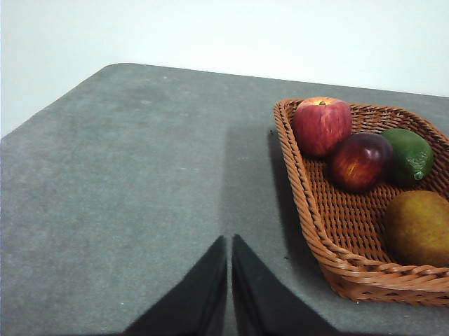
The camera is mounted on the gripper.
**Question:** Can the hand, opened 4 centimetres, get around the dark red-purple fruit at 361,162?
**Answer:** no

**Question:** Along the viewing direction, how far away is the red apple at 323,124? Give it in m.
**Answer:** In camera coordinates, the red apple at 323,124 has a depth of 0.362 metres.

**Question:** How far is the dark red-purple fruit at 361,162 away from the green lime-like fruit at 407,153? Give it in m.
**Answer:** From the dark red-purple fruit at 361,162 to the green lime-like fruit at 407,153 it is 0.063 metres.

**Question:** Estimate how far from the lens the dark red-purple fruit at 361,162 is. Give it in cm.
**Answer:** The dark red-purple fruit at 361,162 sits 31.7 centimetres from the camera.

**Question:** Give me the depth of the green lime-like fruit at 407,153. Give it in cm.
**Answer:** Along the camera's viewing axis, the green lime-like fruit at 407,153 is 33.9 centimetres out.

